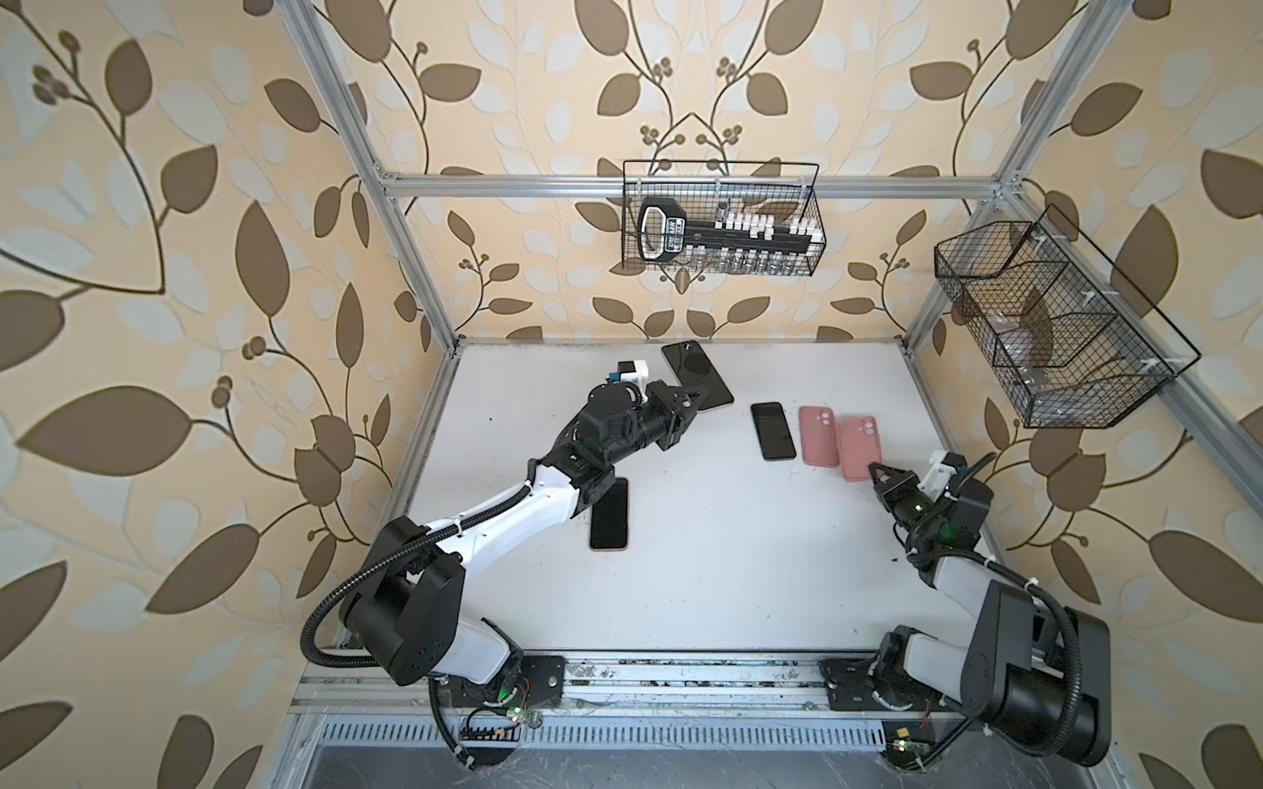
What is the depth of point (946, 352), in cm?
115.1
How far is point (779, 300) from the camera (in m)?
1.172
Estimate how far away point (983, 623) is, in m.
0.473
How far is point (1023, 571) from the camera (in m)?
0.902
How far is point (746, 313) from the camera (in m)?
1.192
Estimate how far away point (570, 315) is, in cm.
120.0
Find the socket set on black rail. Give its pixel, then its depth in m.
(665, 230), 0.845 m
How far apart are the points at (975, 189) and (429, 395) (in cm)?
125.7
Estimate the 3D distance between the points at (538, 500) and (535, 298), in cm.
72.2
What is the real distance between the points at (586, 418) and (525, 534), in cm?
15.1
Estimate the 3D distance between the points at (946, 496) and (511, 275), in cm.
94.9
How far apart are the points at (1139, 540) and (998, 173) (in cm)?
66.5
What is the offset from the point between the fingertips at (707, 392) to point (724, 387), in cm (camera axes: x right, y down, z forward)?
2.9, -0.7, 1.4
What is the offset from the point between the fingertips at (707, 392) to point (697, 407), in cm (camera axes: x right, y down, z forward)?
-1.9, 2.2, -3.7
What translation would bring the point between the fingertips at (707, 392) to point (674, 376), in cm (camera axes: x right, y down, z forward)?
-5.1, -2.5, 1.6
